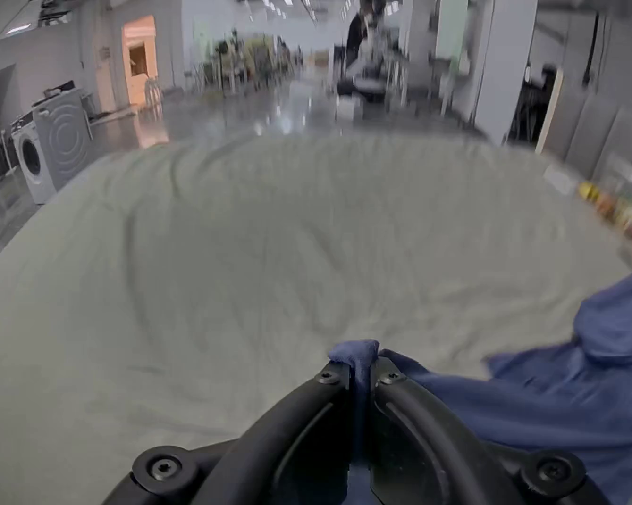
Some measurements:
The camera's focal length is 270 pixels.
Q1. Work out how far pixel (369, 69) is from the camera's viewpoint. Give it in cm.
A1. 325.7 cm

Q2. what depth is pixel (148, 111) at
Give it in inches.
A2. 165.7 in

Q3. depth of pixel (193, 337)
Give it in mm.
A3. 290 mm

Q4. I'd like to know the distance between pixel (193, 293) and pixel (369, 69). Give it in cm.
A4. 409.0 cm

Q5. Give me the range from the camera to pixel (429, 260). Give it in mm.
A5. 377 mm

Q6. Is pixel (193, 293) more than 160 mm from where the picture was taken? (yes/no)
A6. yes

